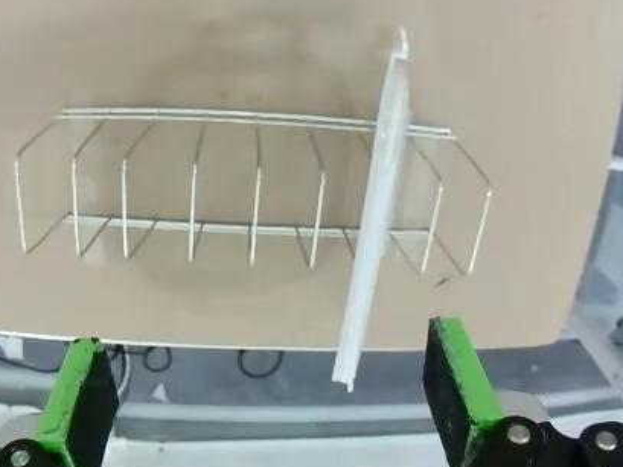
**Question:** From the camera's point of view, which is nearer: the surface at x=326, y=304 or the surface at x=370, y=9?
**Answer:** surface at x=370, y=9

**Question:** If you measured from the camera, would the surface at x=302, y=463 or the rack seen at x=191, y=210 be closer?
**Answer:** rack seen at x=191, y=210

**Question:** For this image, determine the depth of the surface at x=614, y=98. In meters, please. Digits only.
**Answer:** 0.412

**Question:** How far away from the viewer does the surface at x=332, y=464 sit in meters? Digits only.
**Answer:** 1.636

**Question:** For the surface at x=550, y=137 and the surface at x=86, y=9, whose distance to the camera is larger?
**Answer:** surface at x=550, y=137

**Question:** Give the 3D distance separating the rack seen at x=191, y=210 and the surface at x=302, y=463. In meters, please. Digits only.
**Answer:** 1.426

